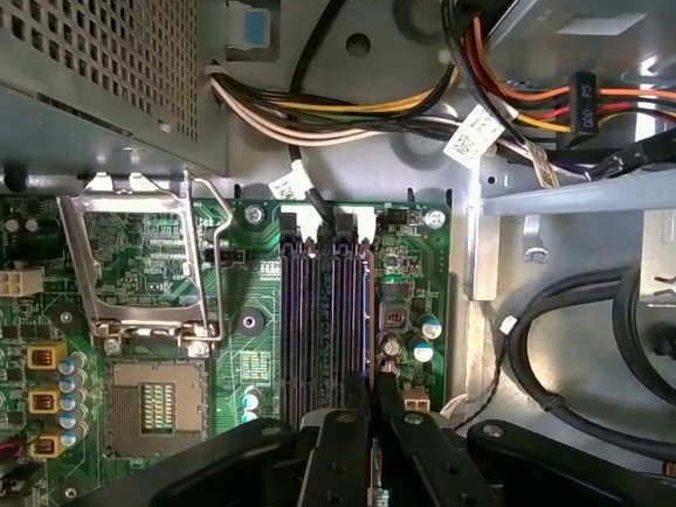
- Is the spot at (x=342, y=113) nearer than 10 inches to the camera or not?
- Yes
- distance the spot at (x=139, y=23) and the spot at (x=316, y=217)
(in inches) Tell me briefly.
- Somewhere around 3.4 inches.
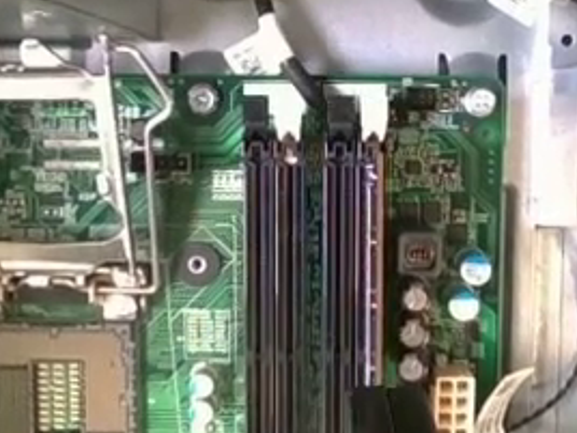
- Is the spot at (x=125, y=311) nearer than 6 inches to the camera or not?
- No
- distance the spot at (x=315, y=59) and the spot at (x=453, y=421)
(in inches) Tell me briefly.
- Somewhere around 4.0 inches.
